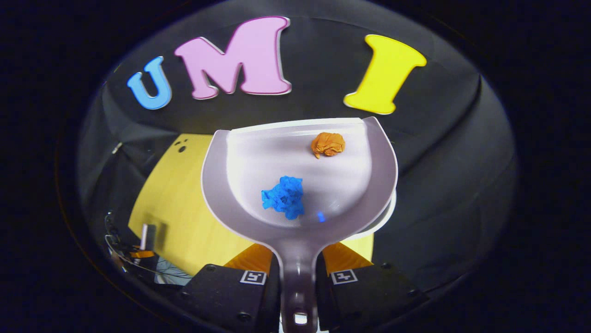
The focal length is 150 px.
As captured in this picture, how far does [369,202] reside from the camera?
0.415ft

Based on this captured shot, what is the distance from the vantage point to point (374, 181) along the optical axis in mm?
139

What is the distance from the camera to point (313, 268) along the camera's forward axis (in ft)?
0.262

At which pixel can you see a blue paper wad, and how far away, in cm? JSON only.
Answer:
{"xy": [283, 197], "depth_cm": 15.3}

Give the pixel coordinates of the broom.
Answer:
[147,231]

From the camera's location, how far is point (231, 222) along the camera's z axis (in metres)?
0.121

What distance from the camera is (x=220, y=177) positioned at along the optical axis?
157mm

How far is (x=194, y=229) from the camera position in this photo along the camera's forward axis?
0.288m

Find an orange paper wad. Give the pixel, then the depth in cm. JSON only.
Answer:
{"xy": [328, 144], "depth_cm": 15.4}

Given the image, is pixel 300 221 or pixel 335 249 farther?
pixel 300 221

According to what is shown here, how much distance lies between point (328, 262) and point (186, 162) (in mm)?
525

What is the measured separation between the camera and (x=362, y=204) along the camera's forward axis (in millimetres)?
132

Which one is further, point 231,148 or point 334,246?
point 231,148

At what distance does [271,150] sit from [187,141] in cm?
50.5

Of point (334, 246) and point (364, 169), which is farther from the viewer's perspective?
point (364, 169)

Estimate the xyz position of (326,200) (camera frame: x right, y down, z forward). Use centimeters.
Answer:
(3.1, 3.6, 14.8)

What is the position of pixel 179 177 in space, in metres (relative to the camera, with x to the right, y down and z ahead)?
(-0.378, 0.028, 0.368)

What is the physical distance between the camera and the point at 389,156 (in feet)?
0.424

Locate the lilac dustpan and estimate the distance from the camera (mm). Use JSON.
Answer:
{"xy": [351, 185], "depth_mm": 149}

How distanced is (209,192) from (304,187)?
101mm

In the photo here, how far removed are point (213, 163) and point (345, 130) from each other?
164 mm
